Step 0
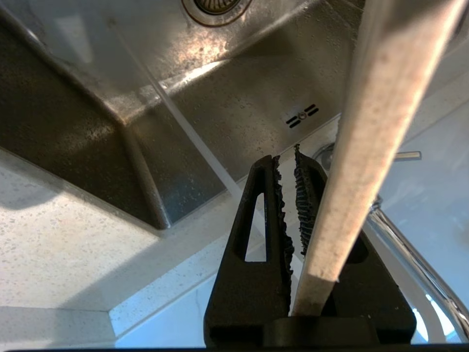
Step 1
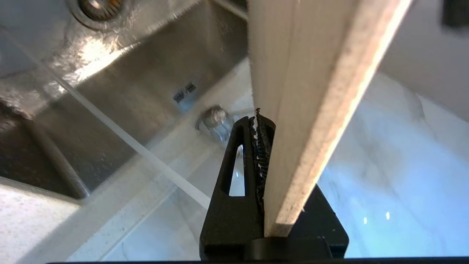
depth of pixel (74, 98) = 17.7 inches
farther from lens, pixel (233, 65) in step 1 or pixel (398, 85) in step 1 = pixel (398, 85) in step 1
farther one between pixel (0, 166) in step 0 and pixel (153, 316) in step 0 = pixel (153, 316) in step 0
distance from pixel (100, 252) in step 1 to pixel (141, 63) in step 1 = 14.6 inches
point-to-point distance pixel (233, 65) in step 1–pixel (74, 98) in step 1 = 12.4 inches
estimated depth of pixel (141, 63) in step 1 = 19.2 inches
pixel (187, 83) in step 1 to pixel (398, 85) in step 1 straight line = 21.4 inches
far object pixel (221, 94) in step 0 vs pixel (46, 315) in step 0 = pixel (221, 94) in step 0
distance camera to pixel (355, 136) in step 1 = 21.8 inches
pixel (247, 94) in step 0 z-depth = 19.1 inches
